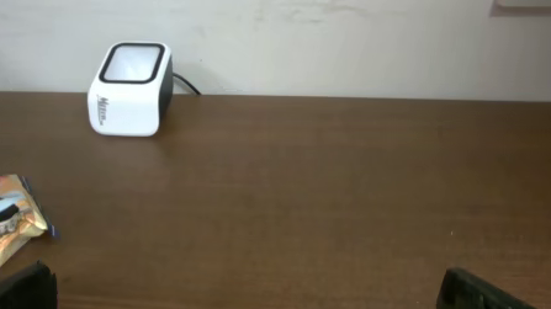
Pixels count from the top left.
the point at (141, 288) camera depth (inches): 11.8
more distant: the point at (353, 41) or the point at (236, 140): point at (353, 41)
measured distance the point at (236, 140) to the point at (83, 40) (inches): 11.7
the point at (467, 308) depth from viewpoint (inches): 3.4
3D dist the point at (265, 76) to the point at (467, 308) (inches): 22.1
